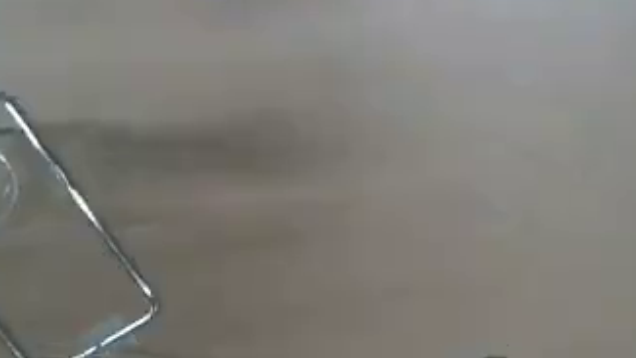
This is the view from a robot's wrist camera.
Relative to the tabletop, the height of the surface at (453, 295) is 0.000 m.
